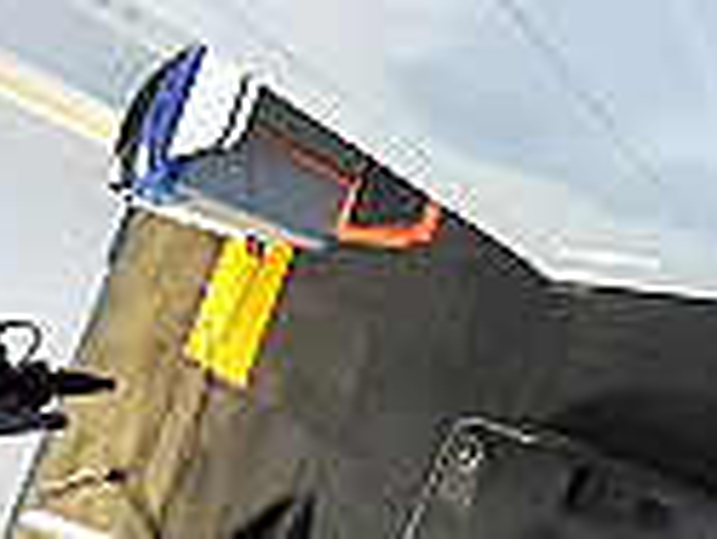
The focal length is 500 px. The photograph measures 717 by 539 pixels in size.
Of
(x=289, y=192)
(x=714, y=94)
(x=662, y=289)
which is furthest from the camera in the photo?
(x=289, y=192)

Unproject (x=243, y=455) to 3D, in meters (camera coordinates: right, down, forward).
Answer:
(-0.417, 0.682, 1.854)

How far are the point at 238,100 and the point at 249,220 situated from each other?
60.9 cm

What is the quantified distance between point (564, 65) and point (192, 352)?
2.268 meters

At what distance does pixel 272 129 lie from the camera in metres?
1.660

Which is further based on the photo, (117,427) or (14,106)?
(117,427)

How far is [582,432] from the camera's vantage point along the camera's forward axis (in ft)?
3.322

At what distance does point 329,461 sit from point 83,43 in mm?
1563

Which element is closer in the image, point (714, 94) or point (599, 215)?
point (714, 94)

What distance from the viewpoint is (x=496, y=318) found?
4.130ft

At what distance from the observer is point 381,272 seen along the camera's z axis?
5.369ft

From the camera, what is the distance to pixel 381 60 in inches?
20.20

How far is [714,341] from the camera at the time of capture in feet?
2.917

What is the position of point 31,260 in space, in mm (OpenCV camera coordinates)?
(-1250, -33, 2002)

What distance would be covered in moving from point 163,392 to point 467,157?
7.393ft

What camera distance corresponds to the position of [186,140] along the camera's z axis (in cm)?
138.1

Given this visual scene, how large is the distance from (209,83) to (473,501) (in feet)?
4.001

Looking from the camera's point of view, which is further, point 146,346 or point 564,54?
point 146,346

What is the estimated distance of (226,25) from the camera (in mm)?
559

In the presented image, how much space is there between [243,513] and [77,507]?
1.462 m

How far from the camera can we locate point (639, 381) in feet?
3.158

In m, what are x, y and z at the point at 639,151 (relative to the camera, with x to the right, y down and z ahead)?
(0.294, -0.123, 0.504)

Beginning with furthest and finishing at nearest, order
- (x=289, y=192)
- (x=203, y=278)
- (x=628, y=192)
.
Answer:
1. (x=203, y=278)
2. (x=289, y=192)
3. (x=628, y=192)
